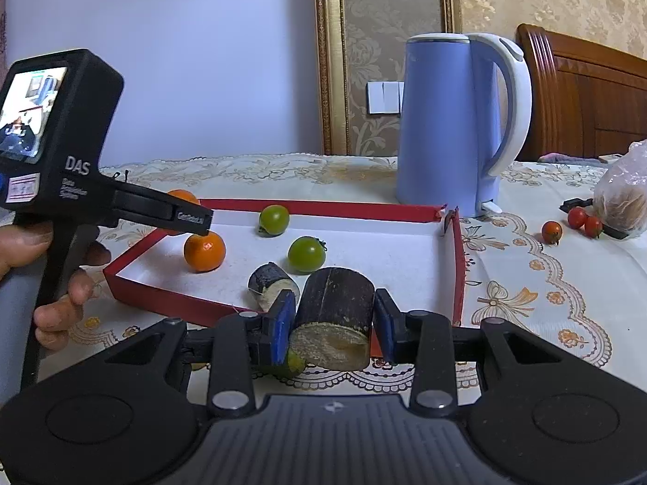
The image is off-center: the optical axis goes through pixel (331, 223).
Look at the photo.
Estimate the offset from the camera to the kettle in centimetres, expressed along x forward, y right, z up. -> (40.0, 14.7, 7.1)
